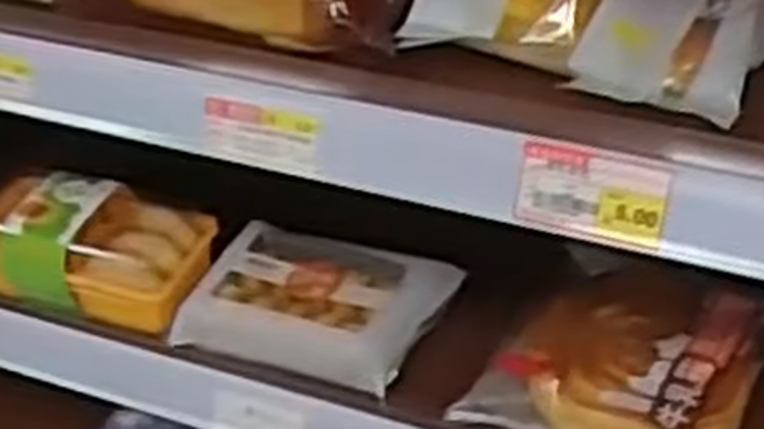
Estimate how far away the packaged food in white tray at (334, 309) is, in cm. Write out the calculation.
Edge pixels: (167, 340), (464, 271)
Physical size ≈ 19.0 cm
Size in pixels = sqrt((464 - 167)^2 + (340 - 271)^2) = 305 px
Focal length ≈ 1310 px
Depth = focal length * physical size / size in pixels = 1310 * 19.0 / 305 = 81.6 cm
